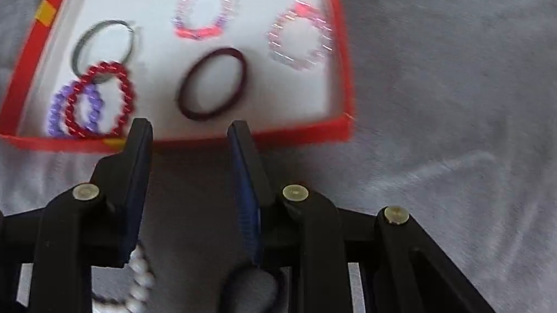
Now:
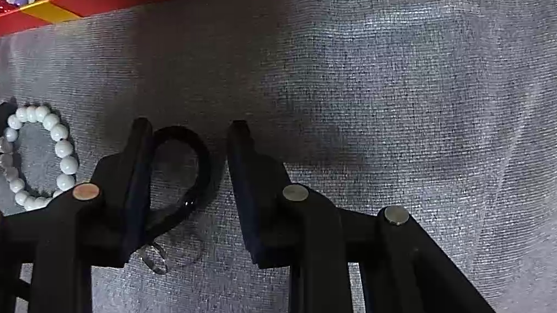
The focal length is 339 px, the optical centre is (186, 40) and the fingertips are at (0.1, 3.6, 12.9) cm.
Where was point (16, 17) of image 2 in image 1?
[89, 142]
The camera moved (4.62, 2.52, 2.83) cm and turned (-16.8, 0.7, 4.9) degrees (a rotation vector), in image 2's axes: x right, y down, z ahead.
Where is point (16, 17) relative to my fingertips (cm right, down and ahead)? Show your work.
Match in image 1: (89, 142)
Lens distortion: too large to triangulate
Depth by eye: about 19.0 cm
Right of the camera: about -10.5 cm
Down from the camera: about -1.4 cm
Offset = (right, down, depth) - fingertips = (-10.5, -1.4, 19.0) - (0.1, 3.6, 12.9) = (-10.6, -5.0, 6.1) cm
If I closed now, would that point be between the fingertips? no
